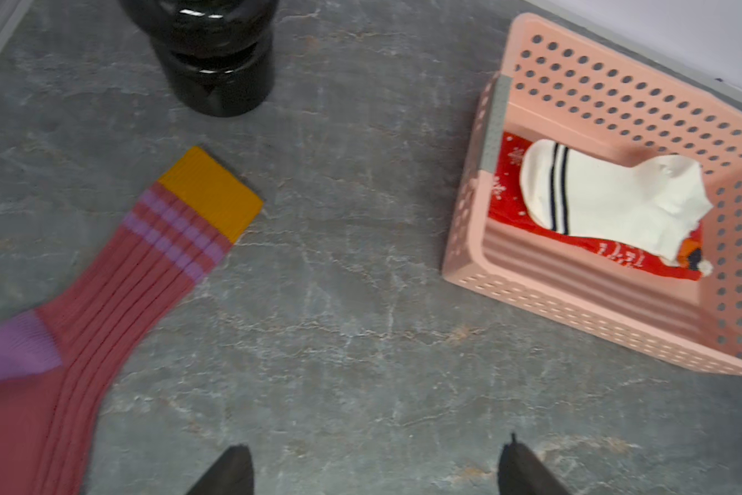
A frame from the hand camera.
gripper approach offset of the striped sock located at column 54, row 356:
13.1 centimetres.
L/R of the striped sock located at column 54, row 356 w.r.t. gripper:
Left.
